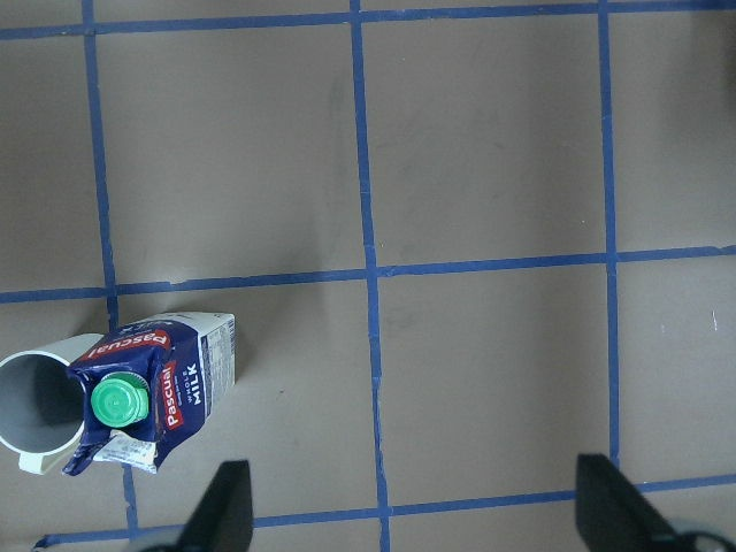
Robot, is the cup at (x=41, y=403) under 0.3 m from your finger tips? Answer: No
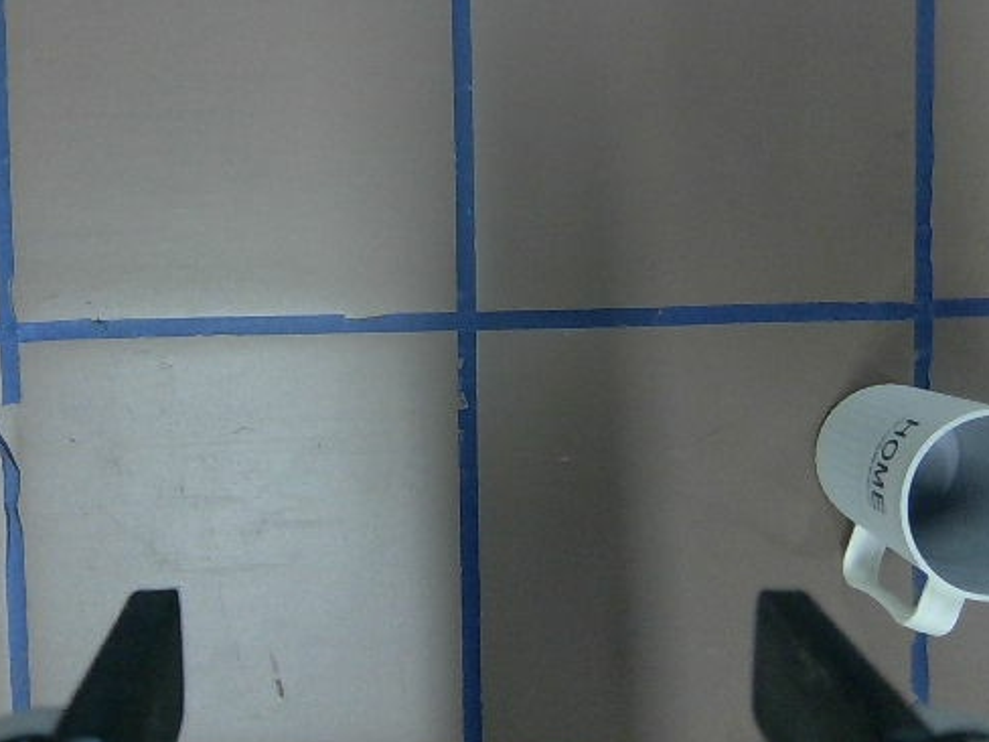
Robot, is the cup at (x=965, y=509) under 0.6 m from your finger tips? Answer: Yes
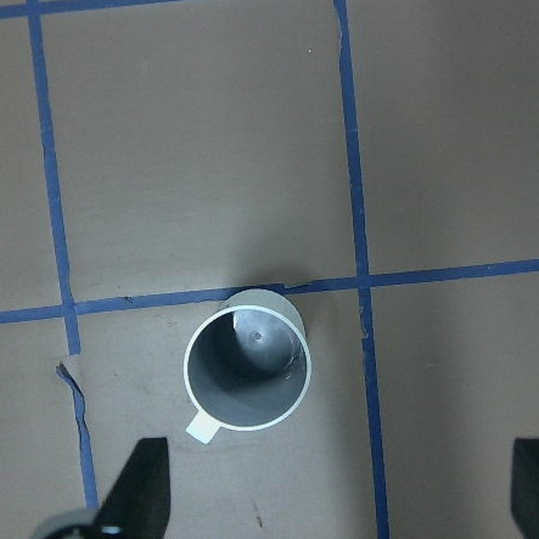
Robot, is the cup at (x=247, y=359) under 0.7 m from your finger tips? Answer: Yes
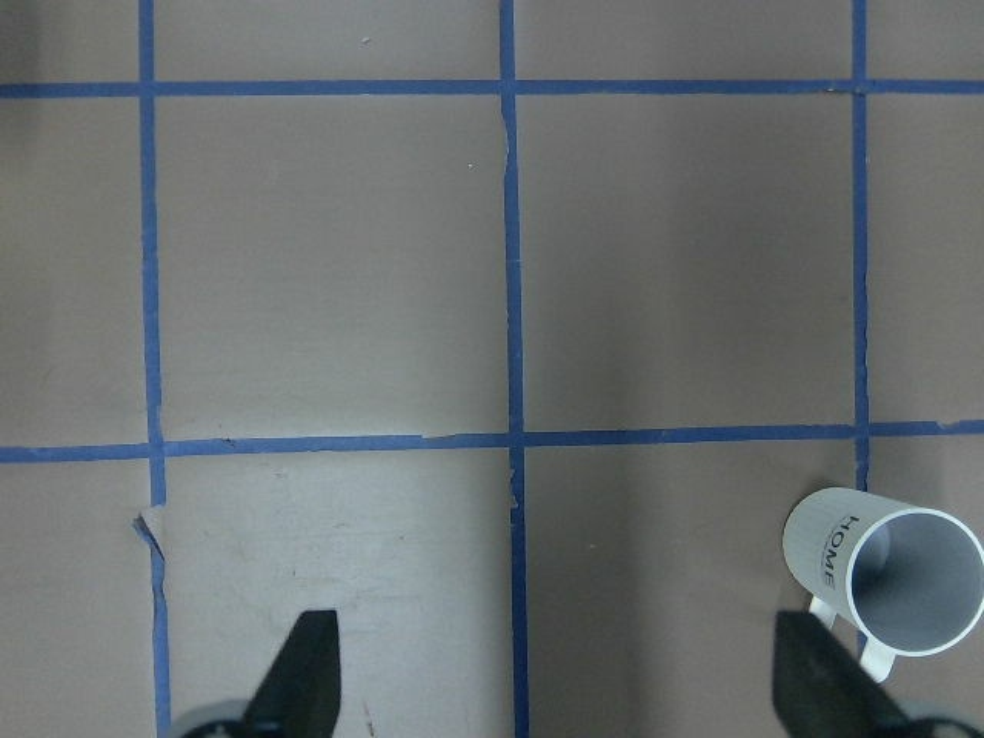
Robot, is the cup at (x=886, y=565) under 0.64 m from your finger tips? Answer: Yes
